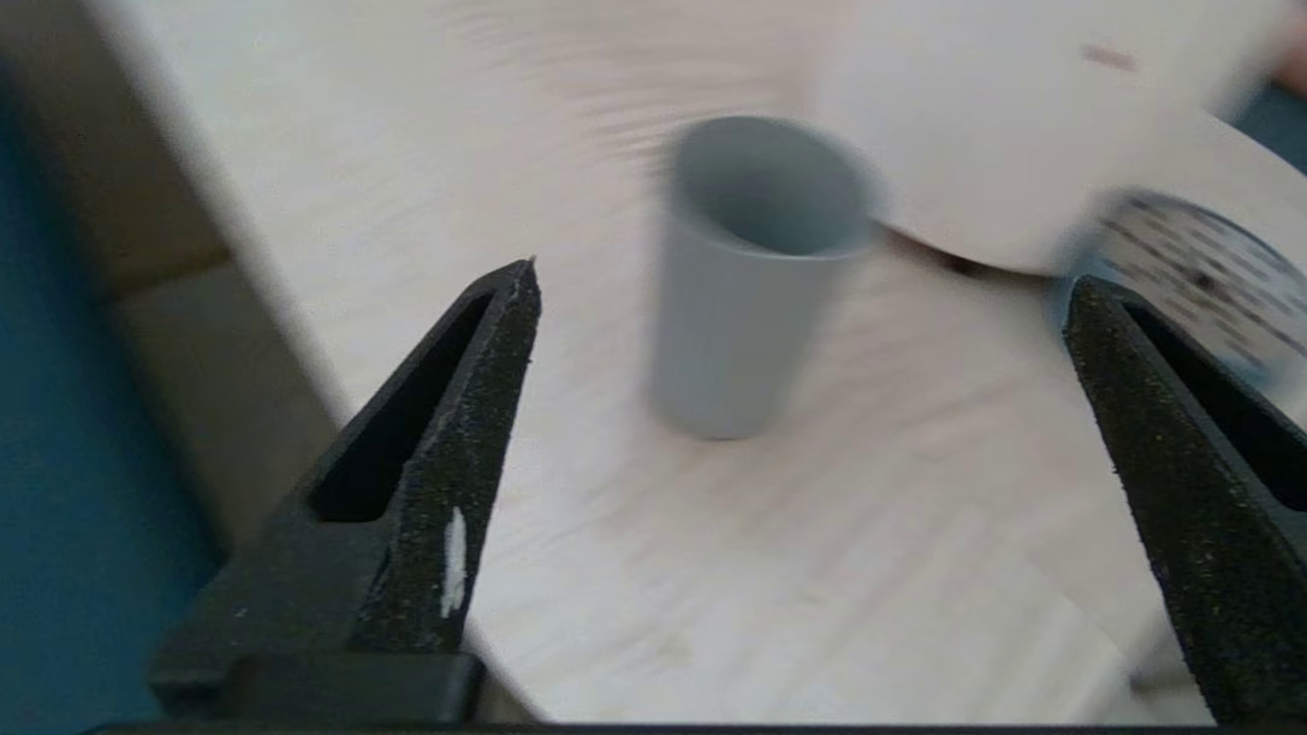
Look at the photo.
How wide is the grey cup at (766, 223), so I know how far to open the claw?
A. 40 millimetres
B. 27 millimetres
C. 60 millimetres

C.

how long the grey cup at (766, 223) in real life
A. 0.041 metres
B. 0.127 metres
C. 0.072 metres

B.

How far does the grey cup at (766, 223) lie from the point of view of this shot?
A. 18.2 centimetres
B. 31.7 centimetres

B.

